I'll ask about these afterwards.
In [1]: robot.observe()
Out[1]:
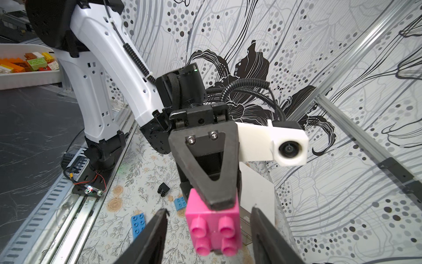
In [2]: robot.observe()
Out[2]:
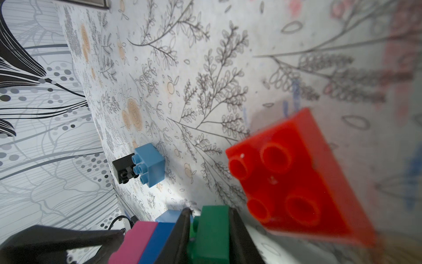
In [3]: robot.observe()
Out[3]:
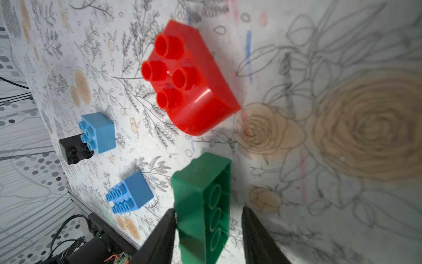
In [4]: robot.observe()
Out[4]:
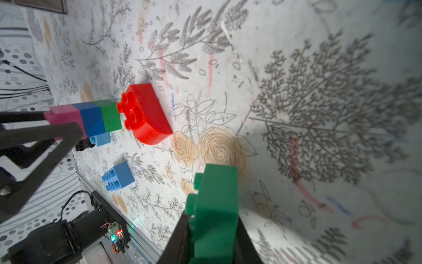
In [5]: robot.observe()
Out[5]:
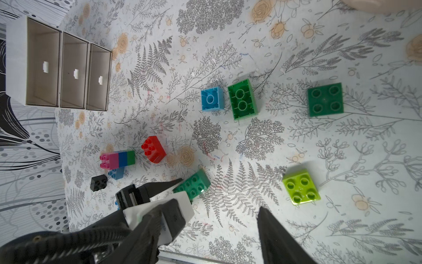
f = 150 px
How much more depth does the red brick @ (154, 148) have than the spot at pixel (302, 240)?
4.0 in
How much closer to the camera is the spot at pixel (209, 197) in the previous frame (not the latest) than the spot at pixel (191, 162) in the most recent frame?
8.5 in
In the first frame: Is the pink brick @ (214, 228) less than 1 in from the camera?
no
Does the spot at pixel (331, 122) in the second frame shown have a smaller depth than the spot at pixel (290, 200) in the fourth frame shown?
yes
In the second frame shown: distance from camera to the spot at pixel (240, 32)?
2.6 in
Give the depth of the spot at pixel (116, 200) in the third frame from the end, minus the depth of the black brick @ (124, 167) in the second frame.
-1.6 in
